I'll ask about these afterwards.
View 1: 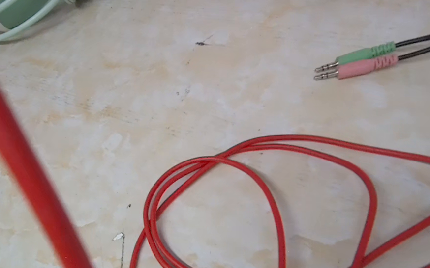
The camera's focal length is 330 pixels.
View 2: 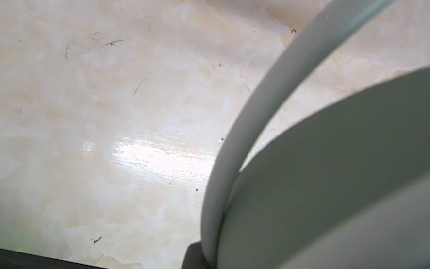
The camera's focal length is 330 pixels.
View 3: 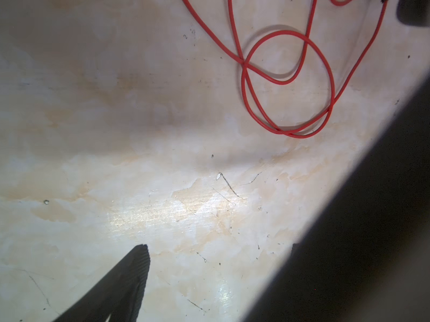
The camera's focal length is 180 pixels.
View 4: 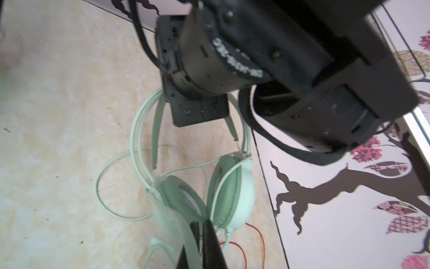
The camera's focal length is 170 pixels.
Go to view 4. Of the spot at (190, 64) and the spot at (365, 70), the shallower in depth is the spot at (365, 70).
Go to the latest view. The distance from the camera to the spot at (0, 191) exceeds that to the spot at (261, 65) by 12.6 centimetres.
